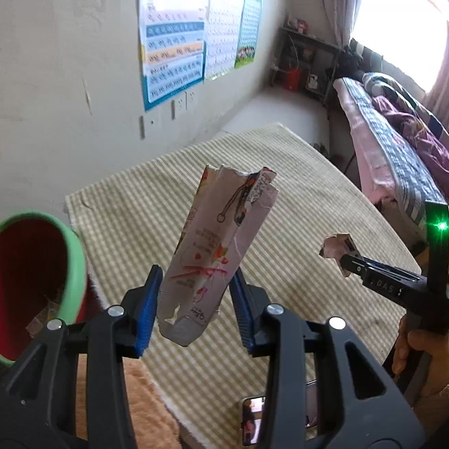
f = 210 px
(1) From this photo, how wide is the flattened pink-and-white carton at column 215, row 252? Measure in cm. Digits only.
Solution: 3
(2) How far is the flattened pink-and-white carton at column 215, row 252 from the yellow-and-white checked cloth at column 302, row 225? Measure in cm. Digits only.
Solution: 27
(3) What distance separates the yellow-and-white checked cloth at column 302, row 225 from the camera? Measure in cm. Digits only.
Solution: 32
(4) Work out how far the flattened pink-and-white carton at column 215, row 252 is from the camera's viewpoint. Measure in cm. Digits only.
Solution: 10
